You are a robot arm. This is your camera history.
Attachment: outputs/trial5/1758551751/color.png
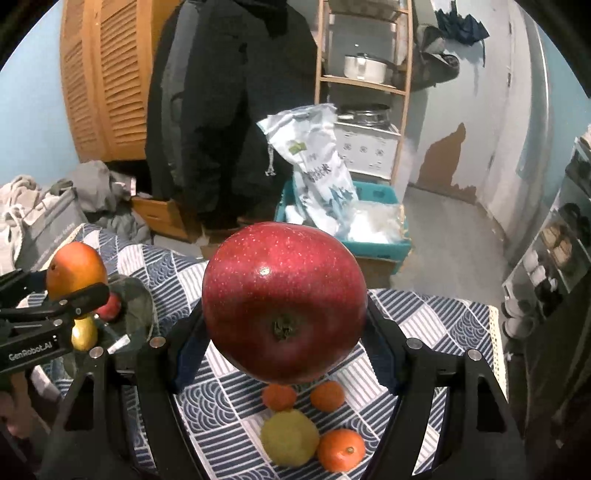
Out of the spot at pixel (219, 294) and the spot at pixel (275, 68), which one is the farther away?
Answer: spot at pixel (275, 68)
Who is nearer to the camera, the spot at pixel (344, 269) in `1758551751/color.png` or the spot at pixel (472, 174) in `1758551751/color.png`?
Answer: spot at pixel (344, 269) in `1758551751/color.png`
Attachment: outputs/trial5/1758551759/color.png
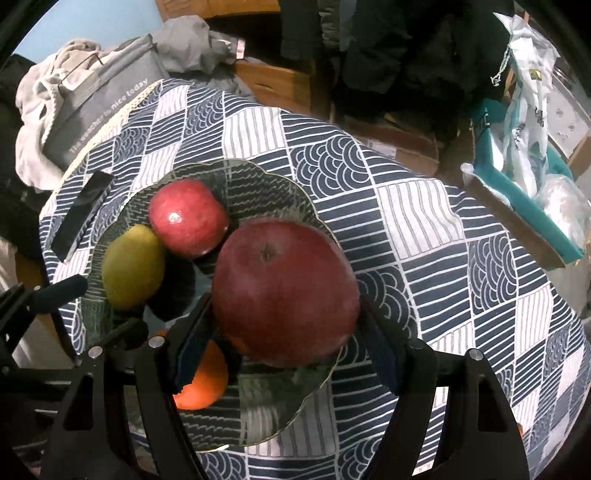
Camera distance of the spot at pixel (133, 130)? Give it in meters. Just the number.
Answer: 0.302
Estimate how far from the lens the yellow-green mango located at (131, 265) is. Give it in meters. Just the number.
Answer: 0.162
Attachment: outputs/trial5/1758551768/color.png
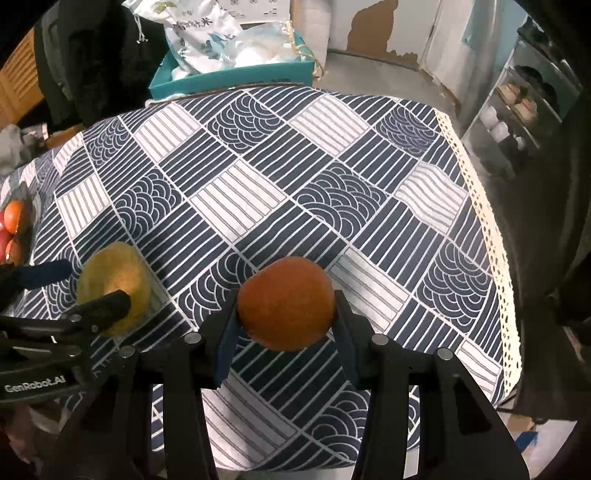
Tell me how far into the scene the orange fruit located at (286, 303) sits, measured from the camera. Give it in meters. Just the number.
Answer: 0.093
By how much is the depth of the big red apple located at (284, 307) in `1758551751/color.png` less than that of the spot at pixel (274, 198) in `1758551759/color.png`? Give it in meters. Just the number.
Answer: 0.134
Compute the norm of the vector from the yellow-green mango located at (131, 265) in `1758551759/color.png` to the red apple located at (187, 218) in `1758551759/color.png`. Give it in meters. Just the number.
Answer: 0.066
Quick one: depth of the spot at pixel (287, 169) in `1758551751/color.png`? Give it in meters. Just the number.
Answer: 0.653
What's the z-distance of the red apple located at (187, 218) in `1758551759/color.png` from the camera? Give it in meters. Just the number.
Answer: 0.170
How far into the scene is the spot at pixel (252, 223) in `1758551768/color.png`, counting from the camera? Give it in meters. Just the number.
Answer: 0.209
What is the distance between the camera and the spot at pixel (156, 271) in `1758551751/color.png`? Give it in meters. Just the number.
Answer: 0.419
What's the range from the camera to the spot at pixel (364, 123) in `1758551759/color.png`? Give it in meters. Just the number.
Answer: 0.573
